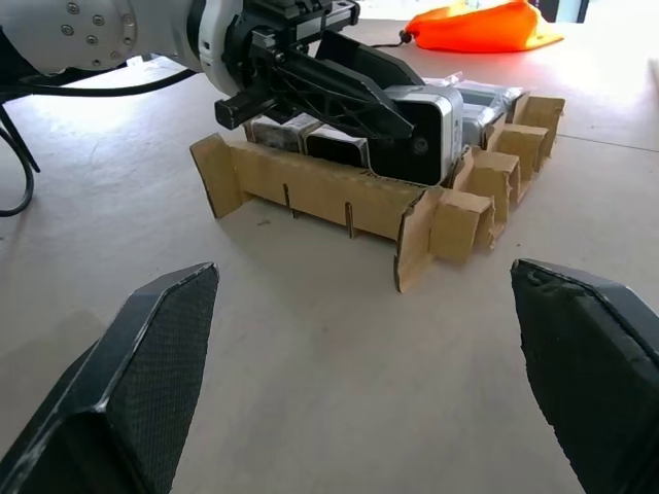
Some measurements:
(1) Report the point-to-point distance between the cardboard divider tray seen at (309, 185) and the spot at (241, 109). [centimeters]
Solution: Roughly 5.7 centimeters.
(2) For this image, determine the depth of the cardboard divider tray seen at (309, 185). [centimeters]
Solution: Roughly 23.7 centimeters.
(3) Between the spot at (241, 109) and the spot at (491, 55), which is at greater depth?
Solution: The spot at (491, 55).
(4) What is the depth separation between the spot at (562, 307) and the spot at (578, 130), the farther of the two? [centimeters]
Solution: Roughly 23.7 centimeters.
